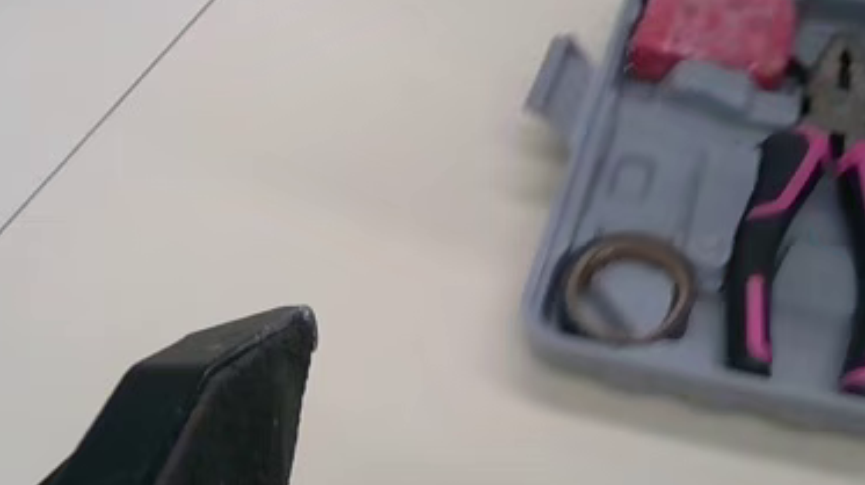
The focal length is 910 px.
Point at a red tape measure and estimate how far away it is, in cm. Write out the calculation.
Position in the image: (708, 15)
Edge pixels: (640, 16), (795, 28)
Apparent size = √((795 − 640)² + (28 − 16)²) = 155 px
True size ≈ 5.8 cm
Depth = focal length × true size / apparent size = 910 × 5.8 / 155 = 34.1 cm
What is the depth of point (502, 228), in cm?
30.7
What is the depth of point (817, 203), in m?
0.307
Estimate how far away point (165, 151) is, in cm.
33.8
